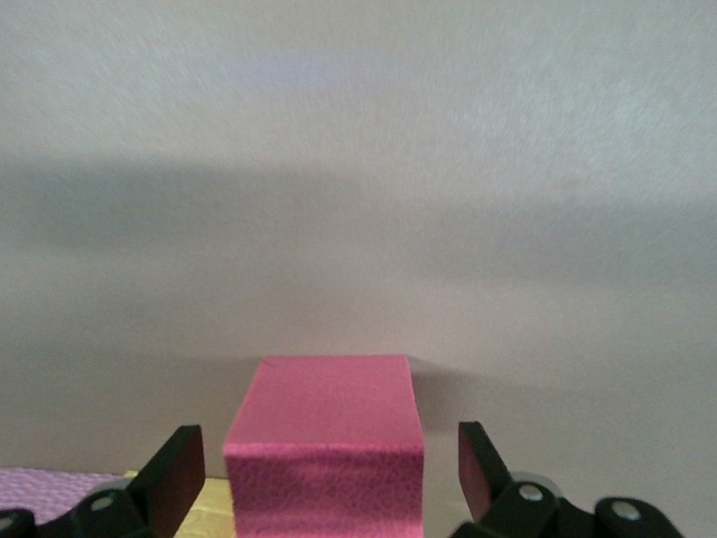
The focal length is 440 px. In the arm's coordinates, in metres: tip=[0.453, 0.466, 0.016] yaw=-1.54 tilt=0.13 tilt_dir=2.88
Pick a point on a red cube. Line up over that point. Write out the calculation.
Red cube: pixel (325, 460)
Spot straight below the gripper: (332, 428)
Gap right in the picture ≈ 0.002 m
Gap up in the picture ≈ 0.017 m (measured in the arm's xy plane; from this camera angle, the point appears below the landing spot)
Picture right, in the arm's axes = (cos(yaw), sin(yaw)) = (cos(-1.54), sin(-1.54)) = (0.031, -1.000)
Picture up, in the arm's axes = (-sin(yaw), cos(yaw)) = (1.000, 0.031)
Move = gap right × picture right + gap up × picture up = 0.002 × (0.031, -1.000) + 0.017 × (1.000, 0.031) = (0.017, -0.001) m
New position = tip + move = (0.453, 0.466) + (0.017, -0.001) = (0.470, 0.465) m
Length of the move = √(0.017² + (-0.001)²) = 0.017 m
Lined up to begin with (within 0.02 m)? 0.017 < 0.02, so yes
